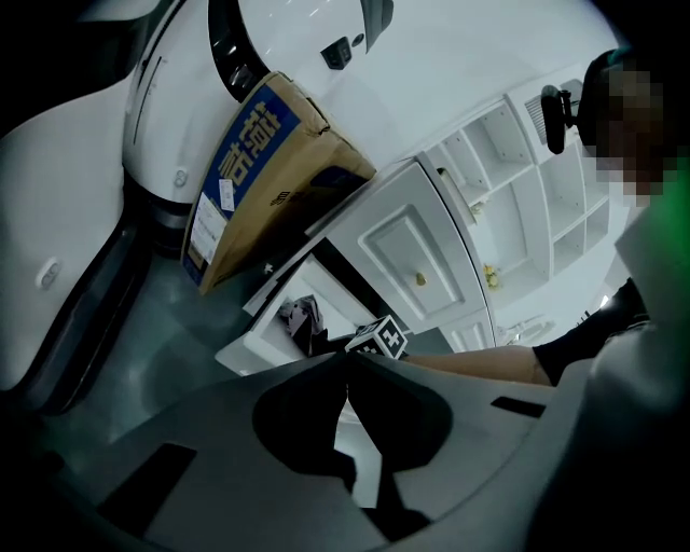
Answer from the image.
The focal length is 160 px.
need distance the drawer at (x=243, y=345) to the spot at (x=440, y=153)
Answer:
1.005m
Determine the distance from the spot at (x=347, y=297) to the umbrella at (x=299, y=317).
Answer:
0.177m
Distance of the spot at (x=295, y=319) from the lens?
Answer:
0.374m
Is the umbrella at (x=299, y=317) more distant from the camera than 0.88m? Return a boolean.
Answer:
false
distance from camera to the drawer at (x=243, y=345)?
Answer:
0.146m
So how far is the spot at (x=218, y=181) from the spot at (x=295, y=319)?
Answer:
0.346m
